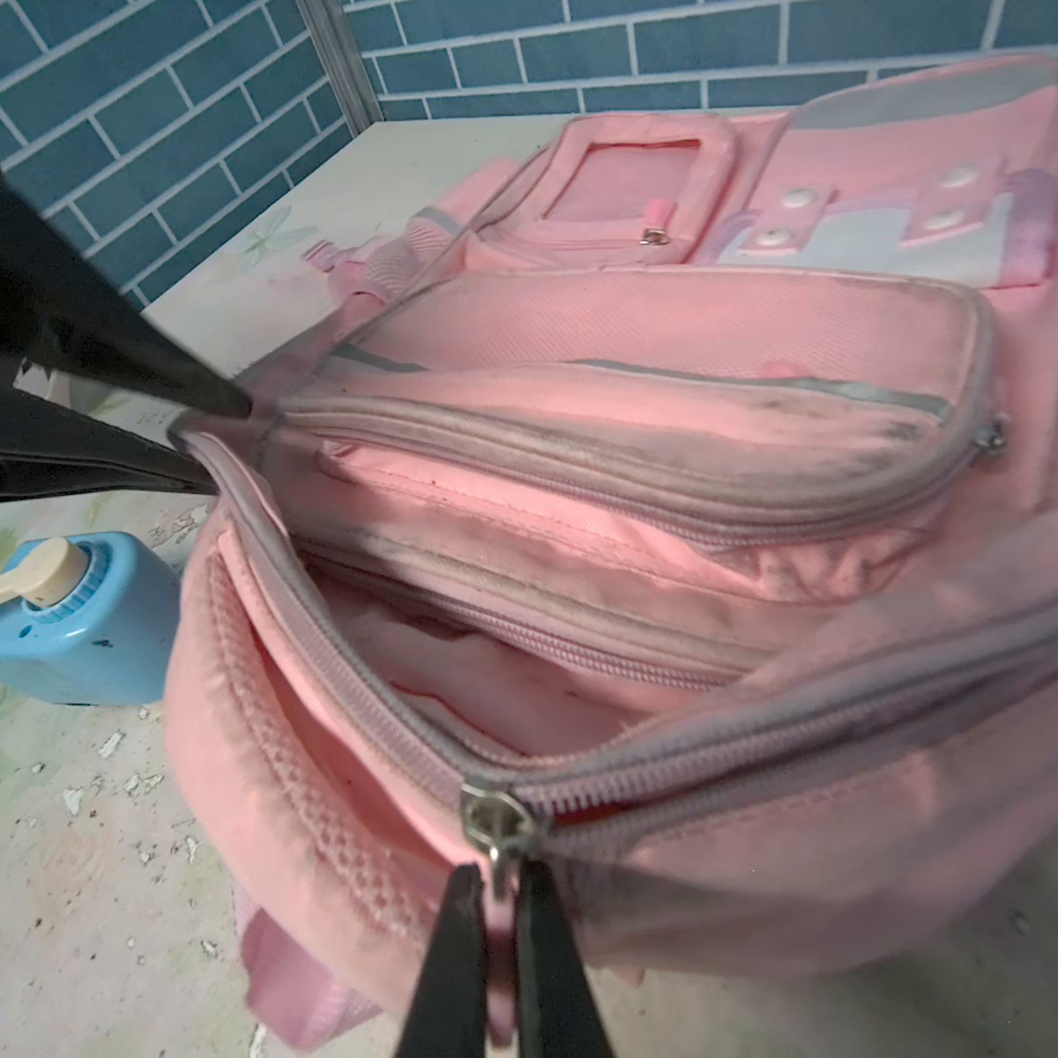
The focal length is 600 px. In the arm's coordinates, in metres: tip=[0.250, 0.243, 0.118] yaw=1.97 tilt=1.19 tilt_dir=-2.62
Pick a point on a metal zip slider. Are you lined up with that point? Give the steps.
Metal zip slider: at (500, 824)
Where the gripper would land if lowered vertically: (604, 983)
Error right in the picture ≈ 0.006 m (measured parallel to the ground, though from here the point appears left of the landing spot)
Error up in the picture ≈ 0.006 m
Picture right, in the arm's axes = (cos(yaw), sin(yaw)) = (cos(1.97), sin(1.97)) = (-0.389, 0.921)
Picture up, in the arm's axes = (-sin(yaw), cos(yaw)) = (-0.921, -0.389)
Move = error right * picture right + error up * picture up = 0.006 * (-0.389, 0.921) + 0.006 * (-0.921, -0.389) = (-0.008, 0.003) m
New position = tip + move = (0.250, 0.243) + (-0.008, 0.003) = (0.242, 0.246) m
Length of the move = sqrt((-0.008)^2 + 0.003^2) = 0.009 m
Lined up (within 0.02 m)? 0.009 < 0.02, so yes
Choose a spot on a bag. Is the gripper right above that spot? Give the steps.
Bag: at (758, 482)
Where the gripper would land if lowered vertically: (604, 983)
Error right in the picture ≈ 0.064 m
Error up in the picture ≈ 0.080 m
Picture right, in the arm's axes = (cos(yaw), sin(yaw)) = (cos(1.97), sin(1.97)) = (-0.389, 0.921)
Picture up, in the arm's axes = (-sin(yaw), cos(yaw)) = (-0.921, -0.389)
Move = error right * picture right + error up * picture up = 0.064 * (-0.389, 0.921) + 0.080 * (-0.921, -0.389) = (-0.099, 0.028) m
New position = tip + move = (0.250, 0.243) + (-0.099, 0.028) = (0.151, 0.271) m
Length of the move = sqrt((-0.099)^2 + 0.028^2) = 0.103 m
Lined up (within 0.02 m)? 0.103 >= 0.02, so no
